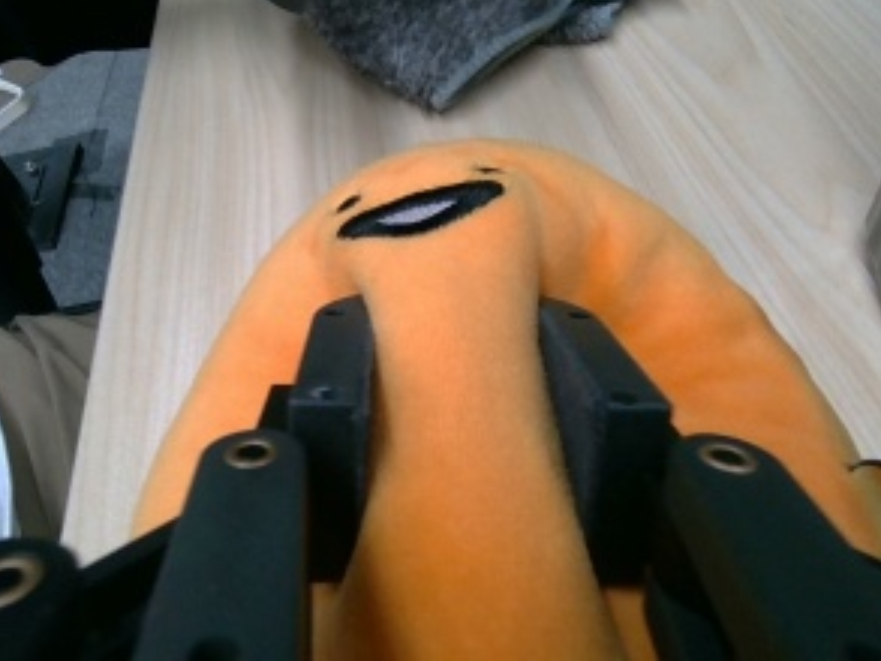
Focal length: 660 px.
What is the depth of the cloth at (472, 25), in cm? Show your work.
Physical size ≈ 12.6 cm
Opposite edges: (314, 25), (611, 25)
Apparent size = 611 - 314 = 297 px
Distance = focal length * physical size / apparent size = 660 * 12.6 / 297 = 28.0 cm
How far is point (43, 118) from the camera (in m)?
1.514
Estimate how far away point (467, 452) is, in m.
0.086
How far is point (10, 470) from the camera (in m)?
0.280
